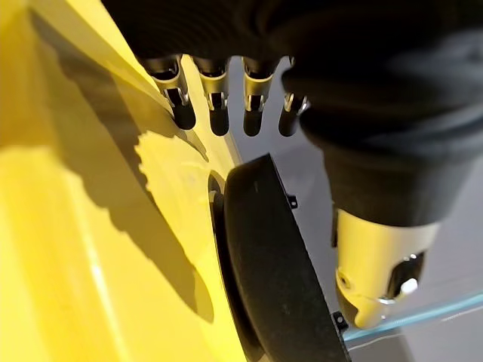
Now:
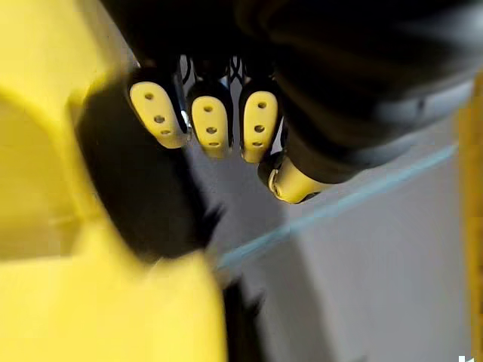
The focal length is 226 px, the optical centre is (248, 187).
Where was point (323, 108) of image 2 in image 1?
on the gripper
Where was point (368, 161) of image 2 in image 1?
on the gripper
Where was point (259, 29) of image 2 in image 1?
on the gripper
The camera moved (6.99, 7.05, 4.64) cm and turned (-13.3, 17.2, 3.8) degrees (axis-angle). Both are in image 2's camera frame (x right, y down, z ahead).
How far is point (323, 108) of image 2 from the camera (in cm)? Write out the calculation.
In image 1: it moves with the camera, so can't triangulate
Estimated depth ≈ 5.6 cm
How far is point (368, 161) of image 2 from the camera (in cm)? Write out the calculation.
In image 1: it moves with the camera, so can't triangulate
Estimated depth ≈ 6.4 cm
